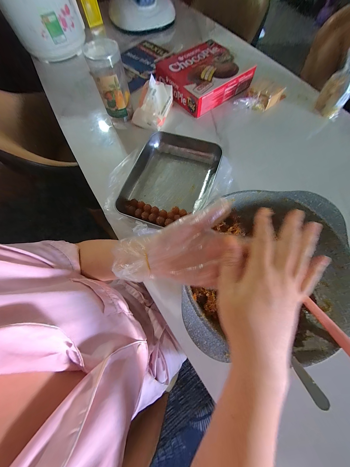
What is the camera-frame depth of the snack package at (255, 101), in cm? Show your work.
Opposite edges: (235, 99), (280, 100)
Real size parallel to the image plane ≈ 13.9 cm
Size in pixels = √((280 − 235)² + (100 − 99)²) = 45 px
Focal length ≈ 160 px
Distance = focal length × real size / size in pixels = 160 × 13.9 / 45 = 49.4 cm
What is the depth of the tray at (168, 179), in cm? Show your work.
Opposite edges: (176, 134), (133, 217)
Real size parallel to the image plane ≈ 23.5 cm
Size in pixels = √((176 − 133)² + (217 − 134)²) = 93 px
Distance = focal length × real size / size in pixels = 160 × 23.5 / 93 = 40.4 cm
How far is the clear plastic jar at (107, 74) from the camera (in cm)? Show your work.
Opposite edges: (97, 38), (126, 121)
Real size parallel to the image plane ≈ 24.4 cm
Size in pixels = √((126 − 97)² + (121 − 38)²) = 88 px
Distance = focal length × real size / size in pixels = 160 × 24.4 / 88 = 44.4 cm
